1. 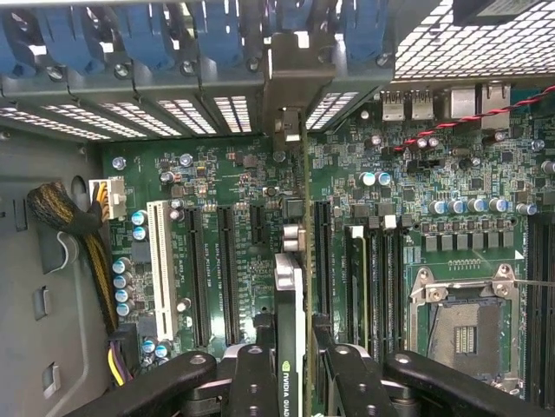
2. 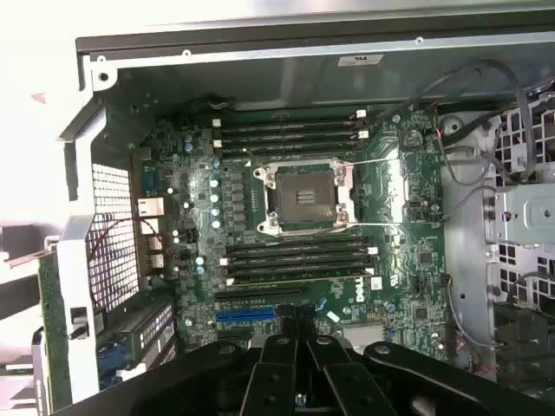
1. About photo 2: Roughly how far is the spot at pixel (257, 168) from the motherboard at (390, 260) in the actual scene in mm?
168 mm
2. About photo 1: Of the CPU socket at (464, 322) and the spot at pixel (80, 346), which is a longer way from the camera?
The CPU socket at (464, 322)
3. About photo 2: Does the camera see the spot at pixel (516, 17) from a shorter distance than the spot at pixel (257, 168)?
Yes
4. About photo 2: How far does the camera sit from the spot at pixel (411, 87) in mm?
308 mm
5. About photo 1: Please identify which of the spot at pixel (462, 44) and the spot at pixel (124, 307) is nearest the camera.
The spot at pixel (462, 44)
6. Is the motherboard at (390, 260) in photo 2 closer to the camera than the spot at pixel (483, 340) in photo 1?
No
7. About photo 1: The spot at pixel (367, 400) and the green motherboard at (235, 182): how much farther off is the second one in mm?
140 mm
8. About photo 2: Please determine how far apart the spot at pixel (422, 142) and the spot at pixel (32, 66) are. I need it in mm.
329 mm
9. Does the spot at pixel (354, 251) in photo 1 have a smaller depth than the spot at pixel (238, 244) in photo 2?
Yes
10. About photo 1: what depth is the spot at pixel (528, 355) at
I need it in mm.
233 mm
